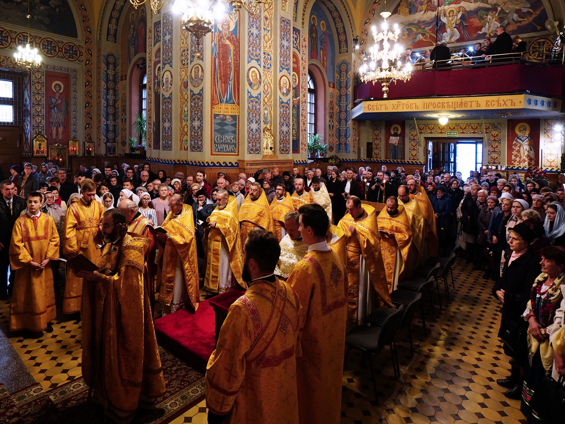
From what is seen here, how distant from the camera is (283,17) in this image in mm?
12369

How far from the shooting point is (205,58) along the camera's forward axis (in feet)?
35.1

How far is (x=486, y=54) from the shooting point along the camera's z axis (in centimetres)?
1575

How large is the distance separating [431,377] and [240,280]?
2.83m

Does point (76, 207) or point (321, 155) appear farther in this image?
point (321, 155)

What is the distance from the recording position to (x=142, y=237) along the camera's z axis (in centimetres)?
333

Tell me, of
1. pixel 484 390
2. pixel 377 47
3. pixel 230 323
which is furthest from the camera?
pixel 377 47

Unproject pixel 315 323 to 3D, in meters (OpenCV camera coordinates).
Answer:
(0.22, 0.76, 2.71)

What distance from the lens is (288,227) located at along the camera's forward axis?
3.50m

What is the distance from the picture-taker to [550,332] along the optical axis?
10.2 feet

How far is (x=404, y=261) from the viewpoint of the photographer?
6.12 meters

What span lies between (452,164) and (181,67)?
14.0 meters

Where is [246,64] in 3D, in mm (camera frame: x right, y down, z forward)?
(-1061, -4283, 11268)

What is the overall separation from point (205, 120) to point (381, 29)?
12.3 meters

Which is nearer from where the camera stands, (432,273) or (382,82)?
(432,273)

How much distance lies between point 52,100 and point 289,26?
1024 cm

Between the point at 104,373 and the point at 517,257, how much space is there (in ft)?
13.0

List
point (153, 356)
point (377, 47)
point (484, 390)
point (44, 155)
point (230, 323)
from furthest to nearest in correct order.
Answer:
point (44, 155)
point (377, 47)
point (484, 390)
point (153, 356)
point (230, 323)

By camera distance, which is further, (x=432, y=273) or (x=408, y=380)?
(x=432, y=273)

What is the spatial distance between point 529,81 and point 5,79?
19504 mm

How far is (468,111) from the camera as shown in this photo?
1523 centimetres

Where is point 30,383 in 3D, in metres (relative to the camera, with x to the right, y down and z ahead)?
(-2.42, 1.64, 3.73)

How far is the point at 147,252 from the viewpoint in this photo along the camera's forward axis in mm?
3582
